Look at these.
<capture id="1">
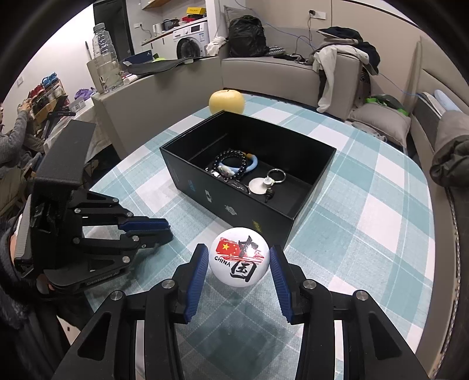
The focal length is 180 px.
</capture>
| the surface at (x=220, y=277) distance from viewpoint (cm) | 11.5 |
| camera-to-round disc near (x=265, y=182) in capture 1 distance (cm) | 23.2 |
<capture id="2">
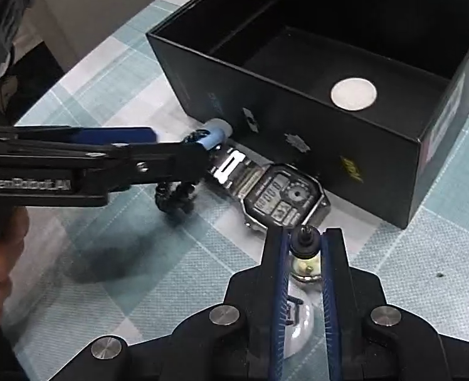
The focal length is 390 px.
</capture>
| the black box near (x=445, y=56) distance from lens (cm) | 20.5 |
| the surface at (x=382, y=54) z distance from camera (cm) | 24.4 |
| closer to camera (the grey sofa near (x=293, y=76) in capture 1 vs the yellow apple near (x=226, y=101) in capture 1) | yellow apple |
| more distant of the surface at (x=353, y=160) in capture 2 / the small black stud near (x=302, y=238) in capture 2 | surface at (x=353, y=160) in capture 2 |
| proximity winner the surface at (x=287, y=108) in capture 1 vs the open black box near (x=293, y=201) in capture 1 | open black box near (x=293, y=201) in capture 1 |
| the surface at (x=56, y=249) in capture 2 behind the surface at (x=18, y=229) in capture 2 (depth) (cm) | 6.5 |
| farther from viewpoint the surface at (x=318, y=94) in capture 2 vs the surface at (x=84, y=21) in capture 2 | surface at (x=84, y=21) in capture 2 |
